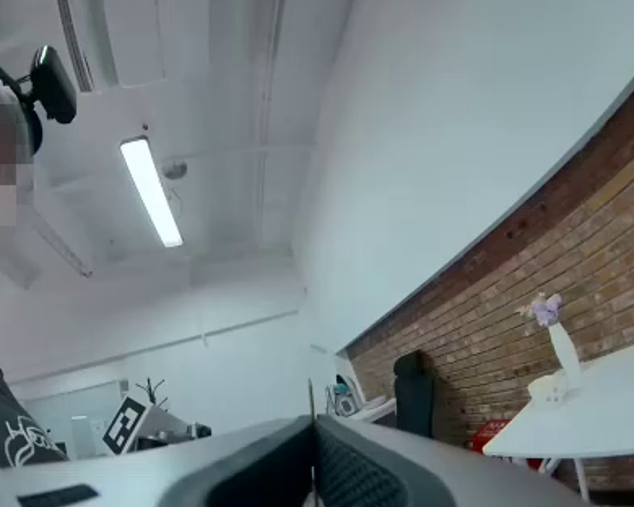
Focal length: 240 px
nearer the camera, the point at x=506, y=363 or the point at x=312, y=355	the point at x=506, y=363
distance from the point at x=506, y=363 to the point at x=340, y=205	165 cm
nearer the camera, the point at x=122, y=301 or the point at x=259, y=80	the point at x=259, y=80
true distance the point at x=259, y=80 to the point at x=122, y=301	302 cm
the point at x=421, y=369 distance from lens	146 cm
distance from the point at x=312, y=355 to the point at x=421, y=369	168 cm
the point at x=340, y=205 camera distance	211 cm
